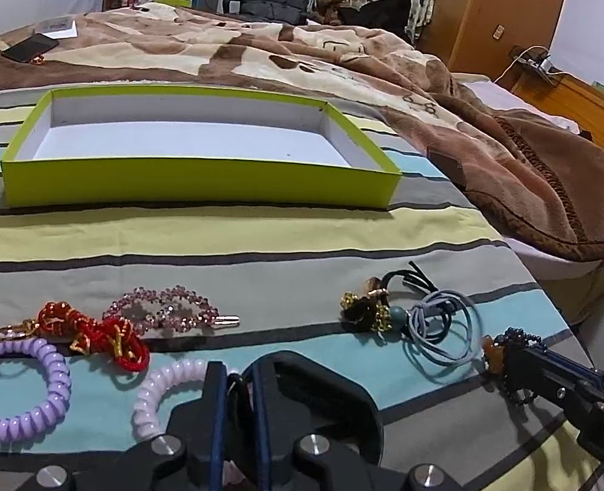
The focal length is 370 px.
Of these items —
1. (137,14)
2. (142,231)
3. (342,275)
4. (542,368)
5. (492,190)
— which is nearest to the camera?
(542,368)

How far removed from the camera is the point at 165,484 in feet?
0.190

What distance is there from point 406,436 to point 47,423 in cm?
14.8

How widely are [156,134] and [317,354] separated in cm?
23.5

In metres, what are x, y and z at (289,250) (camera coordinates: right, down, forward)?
(-0.007, 0.003, 0.220)

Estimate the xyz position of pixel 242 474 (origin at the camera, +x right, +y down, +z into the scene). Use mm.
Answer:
(-17, 76, 107)

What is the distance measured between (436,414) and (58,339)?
0.578ft

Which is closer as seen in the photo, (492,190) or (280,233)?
(280,233)

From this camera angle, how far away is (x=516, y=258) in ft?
1.005

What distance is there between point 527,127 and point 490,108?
16.04 inches

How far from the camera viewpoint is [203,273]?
18.7cm

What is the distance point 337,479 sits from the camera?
6.1 cm

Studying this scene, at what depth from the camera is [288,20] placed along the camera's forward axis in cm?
211.4

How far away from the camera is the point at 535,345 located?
0.166 m

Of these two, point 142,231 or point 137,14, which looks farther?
point 137,14

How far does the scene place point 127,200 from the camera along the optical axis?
0.212 metres

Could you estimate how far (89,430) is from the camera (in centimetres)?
10.7

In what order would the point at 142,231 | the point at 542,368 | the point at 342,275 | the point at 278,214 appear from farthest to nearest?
the point at 278,214 → the point at 342,275 → the point at 142,231 → the point at 542,368

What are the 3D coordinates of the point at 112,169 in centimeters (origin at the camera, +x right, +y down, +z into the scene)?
(-10.8, -4.7, 19.5)

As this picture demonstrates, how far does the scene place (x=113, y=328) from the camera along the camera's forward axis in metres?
0.129

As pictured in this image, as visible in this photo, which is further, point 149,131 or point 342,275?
point 149,131

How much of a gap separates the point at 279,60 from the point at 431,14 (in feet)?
6.393

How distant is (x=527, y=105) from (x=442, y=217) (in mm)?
1509
